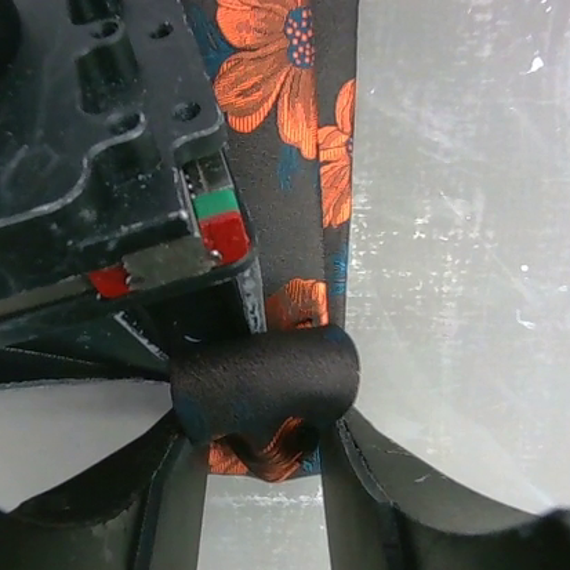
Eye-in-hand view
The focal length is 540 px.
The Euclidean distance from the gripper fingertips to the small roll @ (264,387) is 1.6 in.
